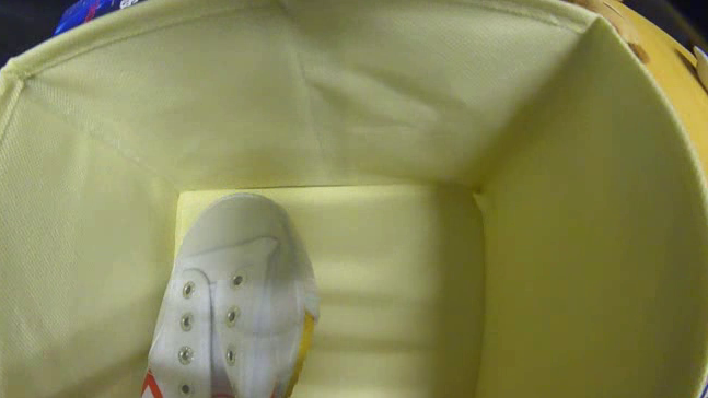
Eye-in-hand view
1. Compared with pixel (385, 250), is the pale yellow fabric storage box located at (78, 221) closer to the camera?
Yes
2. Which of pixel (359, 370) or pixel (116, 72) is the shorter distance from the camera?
Pixel (116, 72)
